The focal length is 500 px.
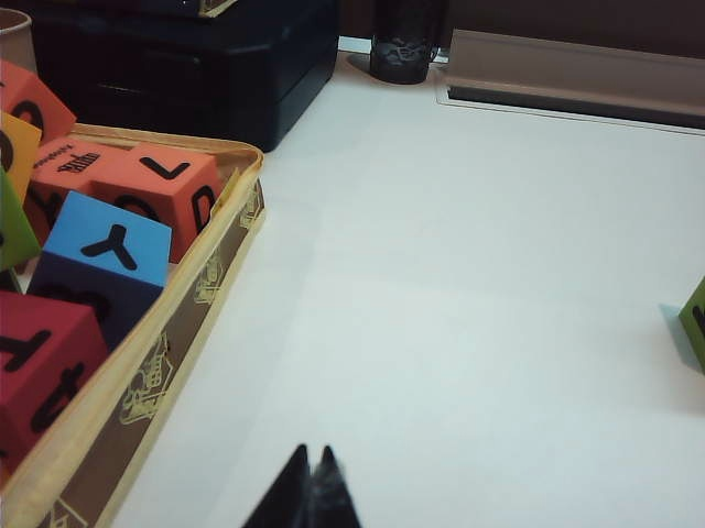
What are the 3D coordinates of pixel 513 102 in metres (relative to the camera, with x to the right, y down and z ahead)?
(0.182, -0.195, 0.601)

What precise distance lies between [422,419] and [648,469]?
0.343ft

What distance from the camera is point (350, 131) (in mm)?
496

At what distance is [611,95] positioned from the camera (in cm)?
65.2

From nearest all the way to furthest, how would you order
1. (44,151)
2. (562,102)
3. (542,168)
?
1. (44,151)
2. (542,168)
3. (562,102)

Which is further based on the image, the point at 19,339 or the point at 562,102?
the point at 562,102

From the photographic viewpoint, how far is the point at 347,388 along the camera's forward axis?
0.251 m

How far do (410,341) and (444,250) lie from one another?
0.310ft

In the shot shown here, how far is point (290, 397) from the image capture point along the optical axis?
24.4cm

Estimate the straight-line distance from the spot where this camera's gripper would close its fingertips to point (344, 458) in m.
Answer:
0.136

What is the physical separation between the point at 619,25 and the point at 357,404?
2.069 feet

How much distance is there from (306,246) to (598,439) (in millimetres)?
205

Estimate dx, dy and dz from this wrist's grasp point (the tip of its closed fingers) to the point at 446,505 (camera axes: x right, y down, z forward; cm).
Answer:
(4.5, 6.2, 11.4)

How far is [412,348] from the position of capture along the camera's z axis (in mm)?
277

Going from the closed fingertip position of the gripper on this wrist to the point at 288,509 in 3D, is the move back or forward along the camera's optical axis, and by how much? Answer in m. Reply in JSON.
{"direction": "back", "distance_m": 0.017}

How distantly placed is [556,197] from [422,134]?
0.492ft

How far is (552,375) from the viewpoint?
0.886 ft

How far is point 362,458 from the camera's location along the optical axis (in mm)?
223

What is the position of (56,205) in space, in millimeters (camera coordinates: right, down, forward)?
(-172, -34, 284)

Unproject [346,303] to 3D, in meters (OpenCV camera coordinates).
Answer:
(-0.009, 0.023, 0.301)

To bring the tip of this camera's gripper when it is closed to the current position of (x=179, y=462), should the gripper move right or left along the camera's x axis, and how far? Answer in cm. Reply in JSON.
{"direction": "left", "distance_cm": 6.9}

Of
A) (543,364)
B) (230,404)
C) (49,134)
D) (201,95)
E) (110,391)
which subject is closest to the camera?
(110,391)

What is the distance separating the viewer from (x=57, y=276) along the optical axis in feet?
0.703

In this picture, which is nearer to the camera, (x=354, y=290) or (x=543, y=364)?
(x=543, y=364)

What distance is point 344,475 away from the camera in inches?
8.46

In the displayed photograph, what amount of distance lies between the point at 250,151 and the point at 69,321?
175mm

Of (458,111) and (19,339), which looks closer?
(19,339)
